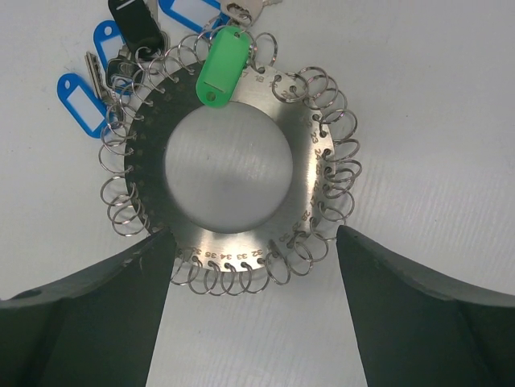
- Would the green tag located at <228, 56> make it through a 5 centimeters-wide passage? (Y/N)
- Y.
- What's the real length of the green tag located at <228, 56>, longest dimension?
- Approximately 4.9 centimeters.
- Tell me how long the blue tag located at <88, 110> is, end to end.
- Roughly 4.5 centimeters at its longest.
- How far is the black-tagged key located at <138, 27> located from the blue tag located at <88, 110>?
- Around 6.4 centimeters, point to point.
